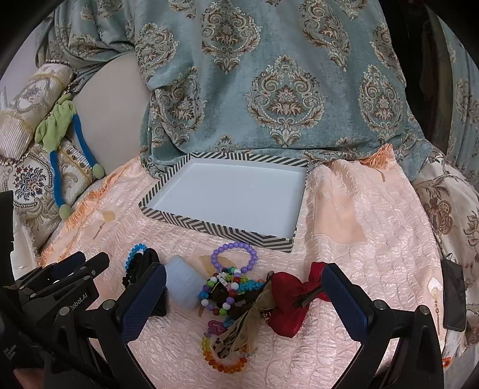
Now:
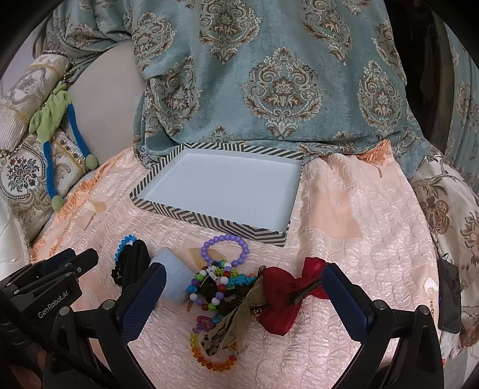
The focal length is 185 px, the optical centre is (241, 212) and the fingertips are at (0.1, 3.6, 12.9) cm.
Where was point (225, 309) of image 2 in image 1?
[236, 313]
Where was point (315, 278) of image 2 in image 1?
[321, 282]
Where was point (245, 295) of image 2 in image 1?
[255, 299]
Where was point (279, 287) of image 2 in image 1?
[287, 291]
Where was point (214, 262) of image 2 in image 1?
[224, 269]
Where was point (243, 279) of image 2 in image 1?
[253, 285]
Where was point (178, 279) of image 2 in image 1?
[191, 285]
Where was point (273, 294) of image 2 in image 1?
[282, 298]
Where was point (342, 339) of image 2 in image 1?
[349, 340]
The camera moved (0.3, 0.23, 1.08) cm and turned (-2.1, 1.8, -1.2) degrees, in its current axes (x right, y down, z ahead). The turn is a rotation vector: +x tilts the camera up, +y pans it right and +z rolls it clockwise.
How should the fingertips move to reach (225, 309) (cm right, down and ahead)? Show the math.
In image 1: (236, 313)
Lens distortion: too large to triangulate
Depth ~ 19.0 cm
Right of the camera ~ -1.8 cm
Down from the camera ~ 11.1 cm
From the fingertips = (right, down, depth) - fingertips = (-1.8, 11.1, 19.0) - (0.1, 3.6, 12.9) = (-1.9, 7.5, 6.1) cm
Would closing now pinch that exact spot? no
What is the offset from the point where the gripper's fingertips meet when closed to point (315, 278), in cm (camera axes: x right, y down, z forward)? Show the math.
In image 1: (321, 282)
Lens distortion: too large to triangulate
Depth ~ 19.1 cm
Right of the camera ~ 8.5 cm
Down from the camera ~ 7.6 cm
From the fingertips = (right, down, depth) - fingertips = (8.5, 7.6, 19.1) - (0.1, 3.6, 12.9) = (8.4, 4.0, 6.2) cm
Would closing now pinch that exact spot? no
